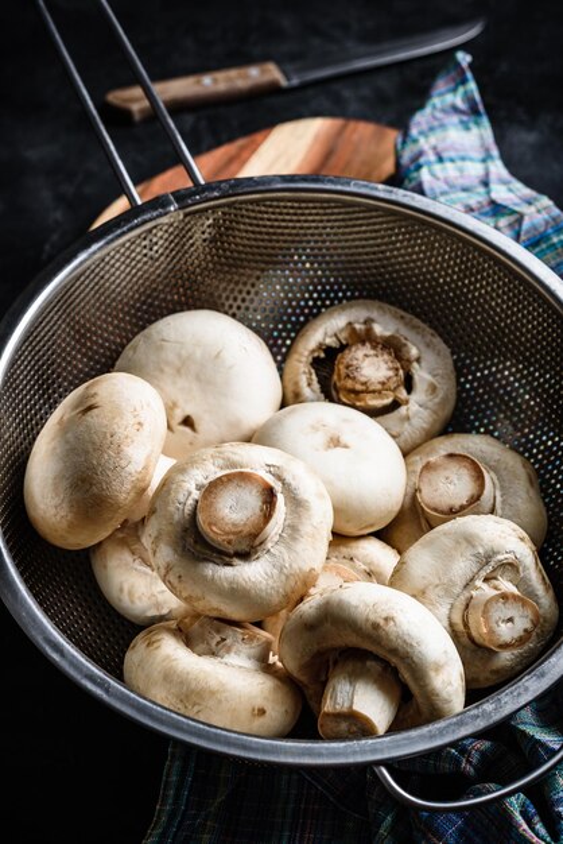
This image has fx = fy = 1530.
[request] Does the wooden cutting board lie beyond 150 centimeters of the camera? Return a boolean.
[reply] False
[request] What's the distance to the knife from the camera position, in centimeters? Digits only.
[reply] 80.1
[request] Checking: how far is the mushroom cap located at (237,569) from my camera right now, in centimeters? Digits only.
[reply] 54.2
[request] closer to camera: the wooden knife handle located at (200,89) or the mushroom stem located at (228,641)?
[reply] mushroom stem
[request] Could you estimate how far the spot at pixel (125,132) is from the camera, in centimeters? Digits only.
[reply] 81.2
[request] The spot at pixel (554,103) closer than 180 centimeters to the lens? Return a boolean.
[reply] True
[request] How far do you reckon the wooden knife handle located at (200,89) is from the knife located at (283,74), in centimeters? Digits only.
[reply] 4.5
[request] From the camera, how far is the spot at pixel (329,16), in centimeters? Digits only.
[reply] 87.6
